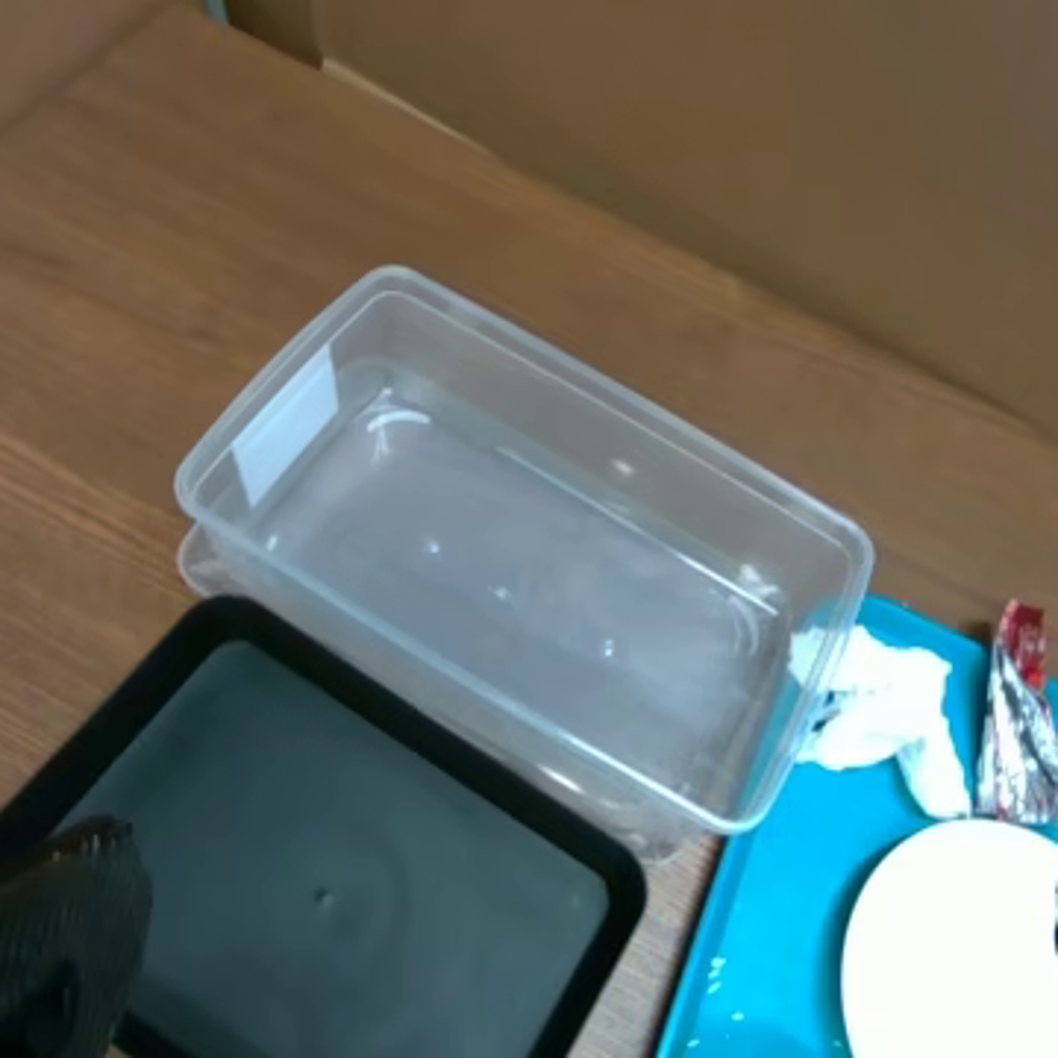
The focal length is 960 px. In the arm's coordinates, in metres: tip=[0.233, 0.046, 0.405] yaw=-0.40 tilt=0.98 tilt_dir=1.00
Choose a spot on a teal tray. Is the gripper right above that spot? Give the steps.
Teal tray: at (759, 985)
Going straight down, the gripper lands at: (392, 1010)
Error right in the image ~ 0.184 m
Error up in the image ~ 0.015 m
Image right, in the arm's axes = (cos(yaw), sin(yaw)) = (cos(-0.40), sin(-0.40)) = (0.921, -0.389)
Image up, in the arm's axes = (-sin(yaw), cos(yaw)) = (0.389, 0.921)
Move = error right * image right + error up * image up = 0.184 * (0.921, -0.389) + 0.015 * (0.389, 0.921) = (0.175, -0.058) m
Target = tip + move = (0.233, 0.046) + (0.175, -0.058) = (0.408, -0.012) m
Length of the move = sqrt(0.175**2 + (-0.058)**2) = 0.184 m
Lined up (within 0.02 m)? 0.184 >= 0.02, so no
